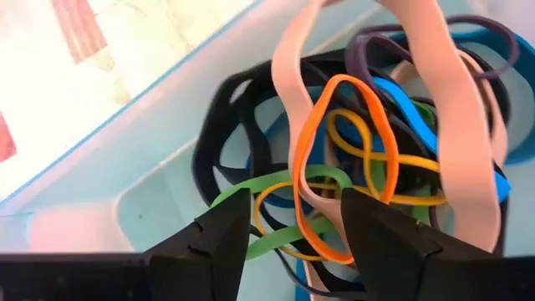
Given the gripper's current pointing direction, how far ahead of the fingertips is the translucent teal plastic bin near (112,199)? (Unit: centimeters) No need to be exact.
6
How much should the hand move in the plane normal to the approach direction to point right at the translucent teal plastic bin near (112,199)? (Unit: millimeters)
left: 113 and down: 34
